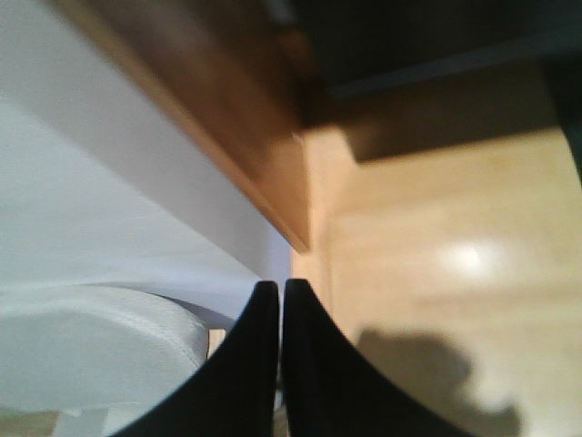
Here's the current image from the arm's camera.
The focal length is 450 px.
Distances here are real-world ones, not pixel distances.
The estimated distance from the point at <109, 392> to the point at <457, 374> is 48 cm.
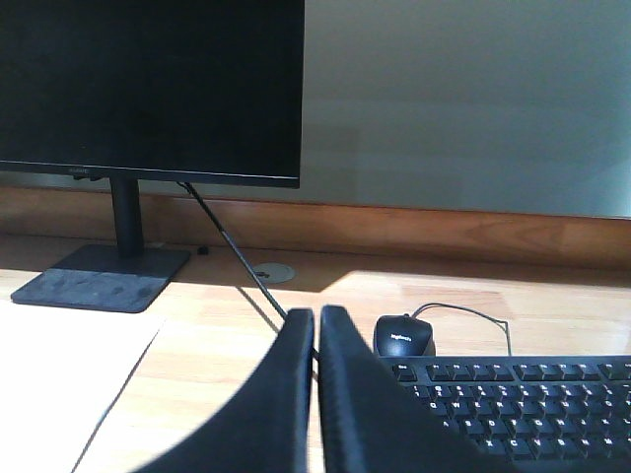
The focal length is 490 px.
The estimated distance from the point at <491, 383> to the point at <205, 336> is 30 cm.
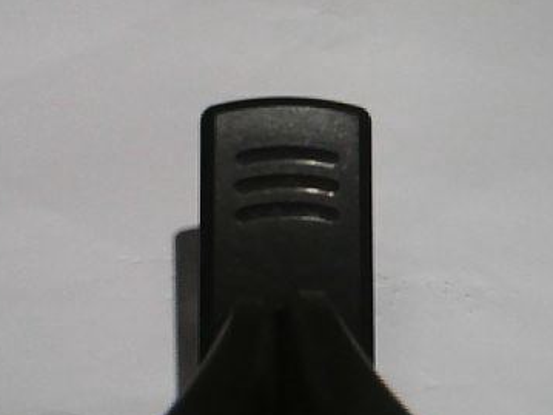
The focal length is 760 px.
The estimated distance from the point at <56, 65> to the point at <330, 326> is 17 cm.
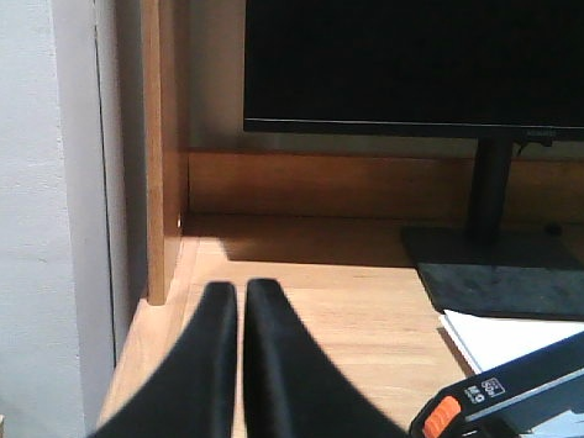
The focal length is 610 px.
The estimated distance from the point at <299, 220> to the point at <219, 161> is 12 cm.
